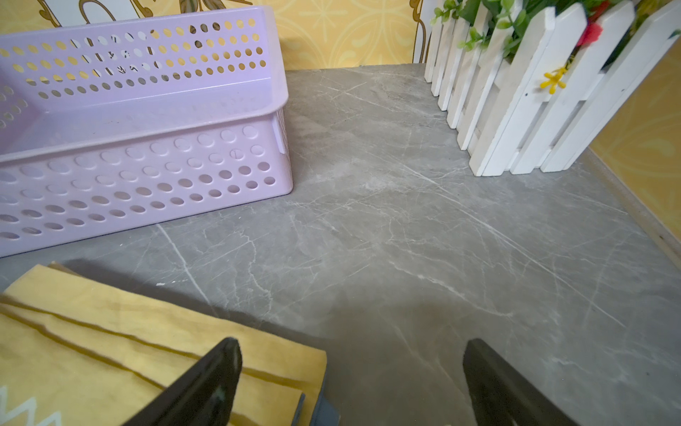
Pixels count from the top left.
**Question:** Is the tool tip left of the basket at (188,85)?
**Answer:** no

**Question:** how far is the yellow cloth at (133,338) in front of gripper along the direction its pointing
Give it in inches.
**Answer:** Moving straight along its axis, the tool tip reaches the level of the yellow cloth at (133,338) after 1.4in.

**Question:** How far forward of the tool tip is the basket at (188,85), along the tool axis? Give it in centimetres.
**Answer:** To be level with the basket at (188,85), the gripper must still advance 31.4cm.

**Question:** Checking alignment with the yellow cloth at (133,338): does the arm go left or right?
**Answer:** To grasp the yellow cloth at (133,338), the jaws have to slide left.

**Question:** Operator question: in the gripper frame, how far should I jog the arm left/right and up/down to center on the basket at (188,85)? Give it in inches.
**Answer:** The in-plane displacement from the gripper axis to the basket at (188,85) amounts to 8.9in to the left and 3.5in up.

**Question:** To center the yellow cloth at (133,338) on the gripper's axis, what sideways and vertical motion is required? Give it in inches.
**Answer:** To line the gripper up with the yellow cloth at (133,338) in its own frame, it should move 5.1in to the left and 1.6in down.

